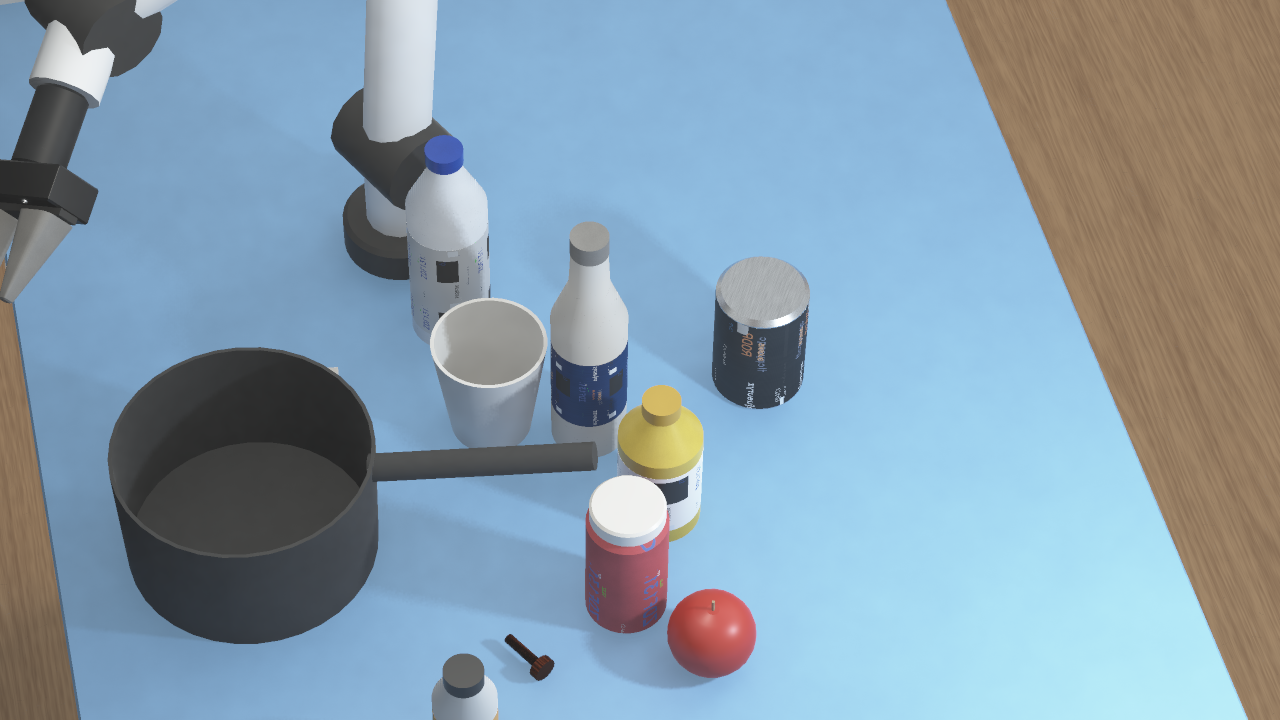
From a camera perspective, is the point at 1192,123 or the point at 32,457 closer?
the point at 32,457

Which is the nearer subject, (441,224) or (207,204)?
(441,224)

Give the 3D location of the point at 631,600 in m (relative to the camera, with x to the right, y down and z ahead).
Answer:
(-0.006, 0.180, 2.511)

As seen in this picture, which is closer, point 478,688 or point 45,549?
point 478,688

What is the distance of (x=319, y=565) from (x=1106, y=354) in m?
1.64

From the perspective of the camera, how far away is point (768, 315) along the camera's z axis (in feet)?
8.56

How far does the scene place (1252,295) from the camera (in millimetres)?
3982

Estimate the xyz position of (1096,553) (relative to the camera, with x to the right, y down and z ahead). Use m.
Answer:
(0.354, 0.150, 2.606)

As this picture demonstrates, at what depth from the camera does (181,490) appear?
262.7 centimetres

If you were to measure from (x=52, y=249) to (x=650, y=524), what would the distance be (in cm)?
48.9

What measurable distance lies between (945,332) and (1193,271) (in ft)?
4.36

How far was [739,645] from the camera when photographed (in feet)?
8.17

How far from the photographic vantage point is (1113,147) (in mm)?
4131

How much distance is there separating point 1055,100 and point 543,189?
4.856 ft

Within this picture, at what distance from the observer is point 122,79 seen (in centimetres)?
291.4

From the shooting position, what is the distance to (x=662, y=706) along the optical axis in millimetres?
2510

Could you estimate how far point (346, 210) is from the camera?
9.105 feet

